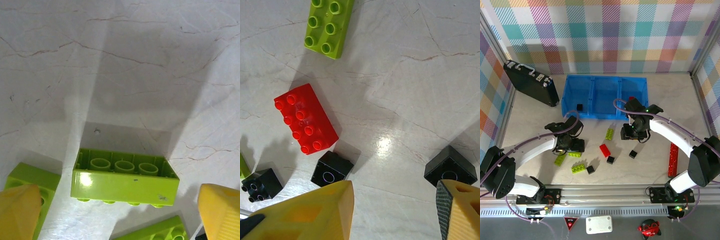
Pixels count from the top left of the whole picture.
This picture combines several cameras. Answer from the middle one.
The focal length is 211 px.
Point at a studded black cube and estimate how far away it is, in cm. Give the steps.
Location: (261, 184)
Endpoints: (253, 172), (268, 199)
Apparent size = √((268 − 253)² + (199 − 172)²) = 31 px
True size ≈ 3.8 cm
Distance = focal length × true size / apparent size = 211 × 3.8 / 31 = 25.9 cm
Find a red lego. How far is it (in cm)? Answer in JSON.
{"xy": [305, 117], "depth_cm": 19.1}
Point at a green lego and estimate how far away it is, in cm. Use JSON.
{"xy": [330, 16], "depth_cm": 16.7}
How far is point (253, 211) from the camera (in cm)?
29.8
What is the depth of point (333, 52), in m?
0.177
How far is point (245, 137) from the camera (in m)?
0.250
